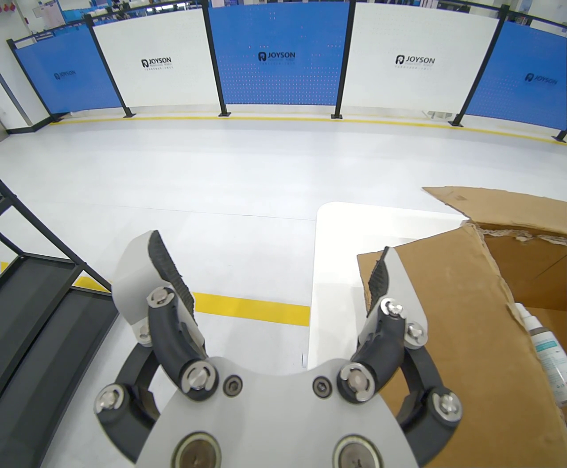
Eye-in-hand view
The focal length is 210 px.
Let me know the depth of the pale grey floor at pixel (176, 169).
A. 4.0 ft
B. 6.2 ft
B.
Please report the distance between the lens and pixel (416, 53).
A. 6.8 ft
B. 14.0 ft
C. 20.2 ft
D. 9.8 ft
A.
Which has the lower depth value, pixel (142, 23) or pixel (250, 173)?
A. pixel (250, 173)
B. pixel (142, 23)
A.
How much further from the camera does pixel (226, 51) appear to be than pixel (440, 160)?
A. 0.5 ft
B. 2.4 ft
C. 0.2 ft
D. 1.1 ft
D.
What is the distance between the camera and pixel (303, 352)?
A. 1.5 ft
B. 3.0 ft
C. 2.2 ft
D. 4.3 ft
B.
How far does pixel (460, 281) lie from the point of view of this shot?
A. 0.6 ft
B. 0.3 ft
A.
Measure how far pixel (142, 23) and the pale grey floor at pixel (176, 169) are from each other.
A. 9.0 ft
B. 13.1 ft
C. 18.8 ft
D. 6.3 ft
D.
